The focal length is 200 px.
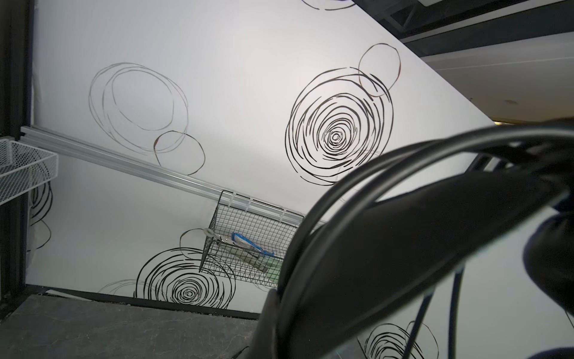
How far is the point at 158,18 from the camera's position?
41.1cm

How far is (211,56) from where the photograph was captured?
451mm

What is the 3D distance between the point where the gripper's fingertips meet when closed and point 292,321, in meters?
0.028

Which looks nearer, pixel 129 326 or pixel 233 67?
pixel 233 67

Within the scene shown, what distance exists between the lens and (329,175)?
24.51 inches

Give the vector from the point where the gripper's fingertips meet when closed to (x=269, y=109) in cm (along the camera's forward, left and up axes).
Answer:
(42.0, 4.0, 22.6)

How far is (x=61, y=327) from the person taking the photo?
19.62 inches

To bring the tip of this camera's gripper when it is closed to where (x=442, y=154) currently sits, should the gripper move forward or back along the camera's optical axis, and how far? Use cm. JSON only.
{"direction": "back", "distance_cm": 3.0}

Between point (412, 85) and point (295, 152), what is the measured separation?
37.0 centimetres

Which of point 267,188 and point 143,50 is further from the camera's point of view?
point 267,188

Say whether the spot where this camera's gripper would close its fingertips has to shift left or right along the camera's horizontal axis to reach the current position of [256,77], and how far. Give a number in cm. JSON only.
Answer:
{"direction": "left", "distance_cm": 6.7}

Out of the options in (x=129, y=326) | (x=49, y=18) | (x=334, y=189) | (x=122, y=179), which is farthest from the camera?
(x=129, y=326)

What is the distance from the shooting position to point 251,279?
722 millimetres

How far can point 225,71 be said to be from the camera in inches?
18.34

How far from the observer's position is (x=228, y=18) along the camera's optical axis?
0.430 m

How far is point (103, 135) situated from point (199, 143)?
21.4 cm

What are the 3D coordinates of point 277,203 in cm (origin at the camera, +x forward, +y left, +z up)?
(62.6, 2.4, -6.1)

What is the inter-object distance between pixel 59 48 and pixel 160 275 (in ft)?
1.941

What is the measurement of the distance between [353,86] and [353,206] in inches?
21.49

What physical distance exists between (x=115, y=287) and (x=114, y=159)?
1.377 ft

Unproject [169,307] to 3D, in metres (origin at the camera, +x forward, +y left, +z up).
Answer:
(0.662, 0.383, -0.386)

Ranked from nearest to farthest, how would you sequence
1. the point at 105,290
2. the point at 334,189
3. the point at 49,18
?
the point at 334,189 < the point at 49,18 < the point at 105,290

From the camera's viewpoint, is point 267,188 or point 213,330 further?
point 213,330

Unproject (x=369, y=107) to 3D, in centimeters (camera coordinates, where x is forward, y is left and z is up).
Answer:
(56.0, -23.6, 19.5)

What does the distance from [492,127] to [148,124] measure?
58.7 cm

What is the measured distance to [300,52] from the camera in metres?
0.477

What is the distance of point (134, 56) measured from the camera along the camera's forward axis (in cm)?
42.7
